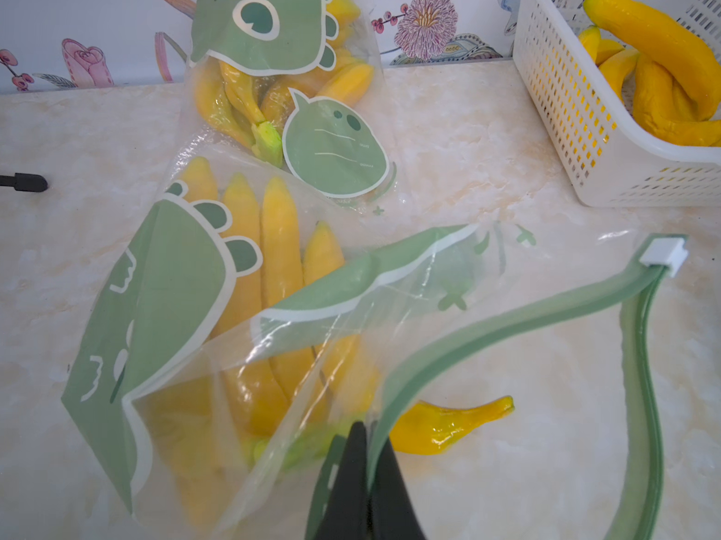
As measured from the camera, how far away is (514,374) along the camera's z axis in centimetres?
24.5

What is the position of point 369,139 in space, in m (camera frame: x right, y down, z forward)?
(0.011, -0.135, 0.340)

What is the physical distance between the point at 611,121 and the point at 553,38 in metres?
0.124

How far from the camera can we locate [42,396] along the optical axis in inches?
9.04

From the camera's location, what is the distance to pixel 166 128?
1.179ft

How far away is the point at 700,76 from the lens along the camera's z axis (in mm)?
329

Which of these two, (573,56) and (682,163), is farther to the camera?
(573,56)

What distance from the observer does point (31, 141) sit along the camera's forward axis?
0.343 m

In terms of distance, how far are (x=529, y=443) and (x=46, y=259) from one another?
1.382ft

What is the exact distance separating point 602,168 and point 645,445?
217 mm

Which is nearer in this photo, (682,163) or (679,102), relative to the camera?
(682,163)

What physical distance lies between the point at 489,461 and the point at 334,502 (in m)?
0.197

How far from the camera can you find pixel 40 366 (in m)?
0.238

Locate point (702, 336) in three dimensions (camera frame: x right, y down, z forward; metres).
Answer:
(0.299, 0.054, 0.264)

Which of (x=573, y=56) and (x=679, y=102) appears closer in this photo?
(x=573, y=56)

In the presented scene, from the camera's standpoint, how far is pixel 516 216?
31.9cm

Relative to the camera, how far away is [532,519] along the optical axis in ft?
0.668

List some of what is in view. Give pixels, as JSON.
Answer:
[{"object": "white slider", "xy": [663, 256]}, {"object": "zip-top bag", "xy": [179, 301]}]
